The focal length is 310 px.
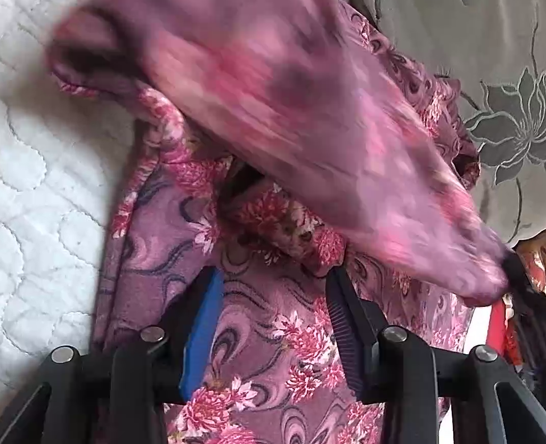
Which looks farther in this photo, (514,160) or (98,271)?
(514,160)

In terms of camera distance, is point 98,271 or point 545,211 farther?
point 545,211

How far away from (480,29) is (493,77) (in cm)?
5.0

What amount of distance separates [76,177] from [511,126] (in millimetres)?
362

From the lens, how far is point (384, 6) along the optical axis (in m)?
0.186

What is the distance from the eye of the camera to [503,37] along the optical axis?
0.186m

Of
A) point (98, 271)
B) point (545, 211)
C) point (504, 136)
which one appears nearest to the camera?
point (98, 271)

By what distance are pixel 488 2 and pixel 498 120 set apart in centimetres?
12.1

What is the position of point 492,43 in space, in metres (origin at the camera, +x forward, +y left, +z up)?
(0.191, -0.195, 0.153)

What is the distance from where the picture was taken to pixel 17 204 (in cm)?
7.7

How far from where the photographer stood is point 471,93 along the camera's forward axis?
227mm

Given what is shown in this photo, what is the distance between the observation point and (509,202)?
0.321m

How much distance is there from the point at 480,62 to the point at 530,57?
68 millimetres

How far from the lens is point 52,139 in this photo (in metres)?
0.084

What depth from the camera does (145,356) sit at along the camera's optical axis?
0.231 feet

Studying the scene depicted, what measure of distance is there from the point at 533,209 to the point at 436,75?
0.272 m

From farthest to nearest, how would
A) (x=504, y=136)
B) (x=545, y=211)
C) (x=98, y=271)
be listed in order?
(x=545, y=211)
(x=504, y=136)
(x=98, y=271)

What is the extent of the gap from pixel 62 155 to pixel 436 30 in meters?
0.265

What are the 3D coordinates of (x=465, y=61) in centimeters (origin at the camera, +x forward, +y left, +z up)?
(20.8, -16.8, 13.5)

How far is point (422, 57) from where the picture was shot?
0.210 m

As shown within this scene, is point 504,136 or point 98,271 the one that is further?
point 504,136

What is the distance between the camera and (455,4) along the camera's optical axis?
0.176 meters

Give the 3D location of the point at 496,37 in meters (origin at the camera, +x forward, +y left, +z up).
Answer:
(0.187, -0.199, 0.157)
